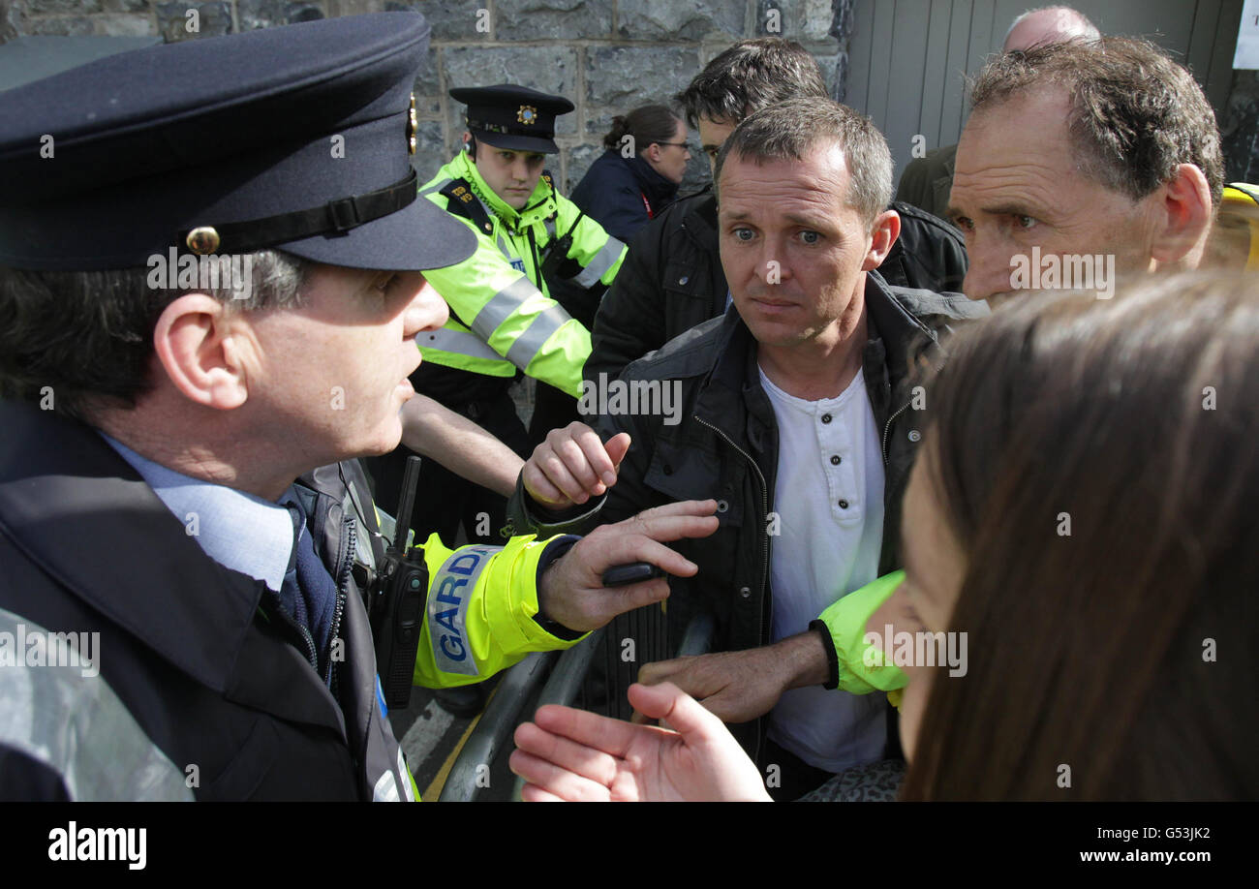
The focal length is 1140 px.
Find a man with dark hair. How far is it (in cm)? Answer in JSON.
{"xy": [776, 430], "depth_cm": 140.2}
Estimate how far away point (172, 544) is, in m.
0.963
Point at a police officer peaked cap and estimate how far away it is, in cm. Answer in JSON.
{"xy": [512, 116], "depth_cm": 223.2}
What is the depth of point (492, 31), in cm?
277.3
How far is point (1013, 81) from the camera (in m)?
1.380
